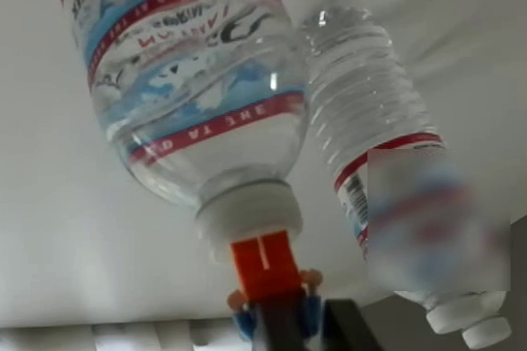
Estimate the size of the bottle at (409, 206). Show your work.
Actual span ~ 21.8 cm
Edge pixels: (306, 23), (488, 345)
Span in the image = sqrt((488 - 306)**2 + (345 - 23)**2) = 370 px
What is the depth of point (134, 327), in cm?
81.7
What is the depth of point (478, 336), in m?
0.418
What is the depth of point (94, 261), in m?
0.639
